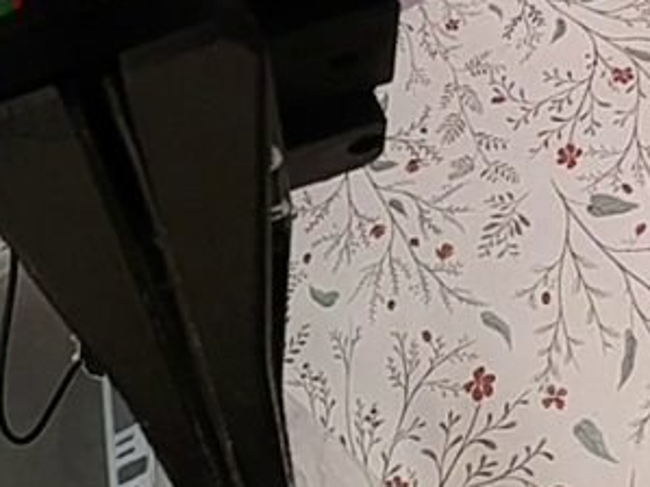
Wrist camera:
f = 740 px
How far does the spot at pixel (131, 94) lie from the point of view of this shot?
9.6 centimetres from the camera.
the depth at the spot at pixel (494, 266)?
Around 45.9 centimetres.
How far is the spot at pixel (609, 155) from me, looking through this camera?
Its depth is about 45.8 centimetres.
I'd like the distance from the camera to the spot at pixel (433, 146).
Looks like 53.6 centimetres.
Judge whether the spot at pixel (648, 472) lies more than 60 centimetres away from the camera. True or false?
false
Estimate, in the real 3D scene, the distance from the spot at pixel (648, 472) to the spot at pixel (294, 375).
I'd say 24.0 centimetres.
